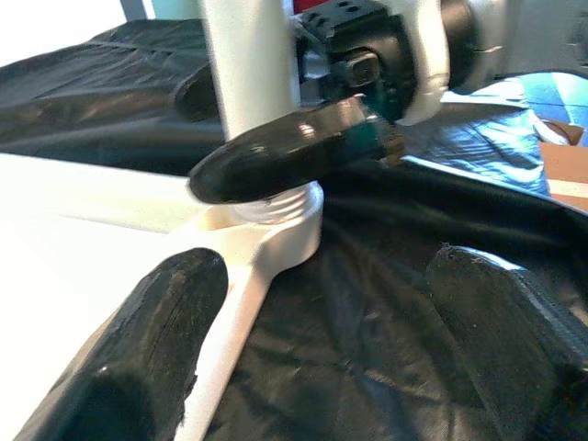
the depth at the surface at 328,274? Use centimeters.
Somewhere near 21.0cm.
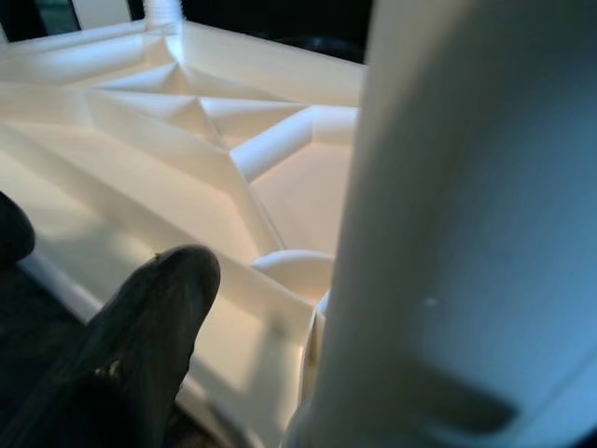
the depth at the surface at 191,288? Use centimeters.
Somewhere near 8.2cm.
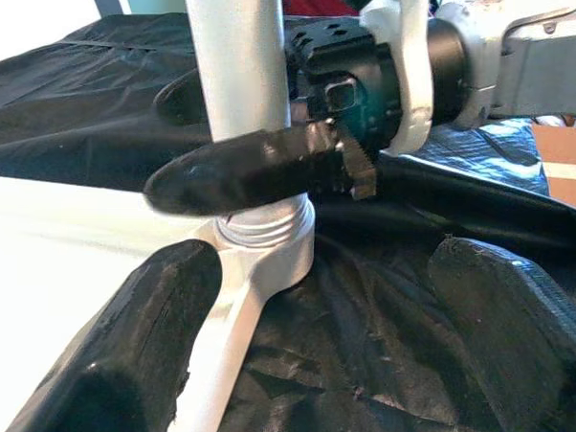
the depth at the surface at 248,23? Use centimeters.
Somewhere near 14.0cm.
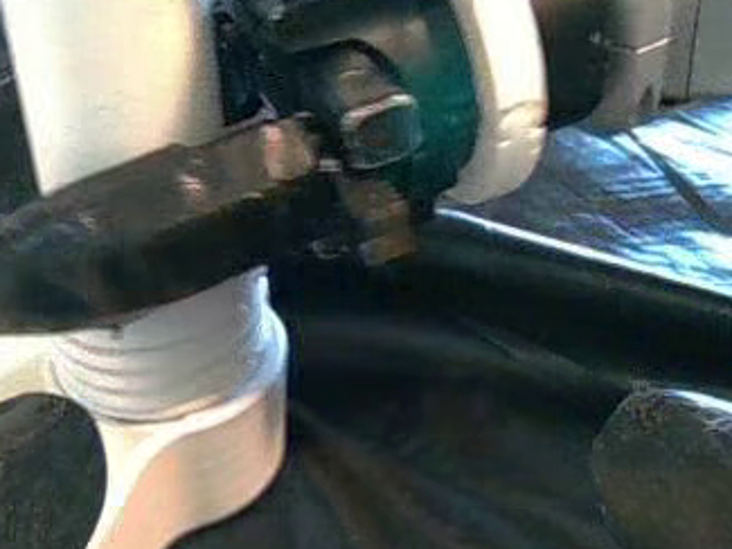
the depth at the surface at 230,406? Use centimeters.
Somewhere near 19.2cm.
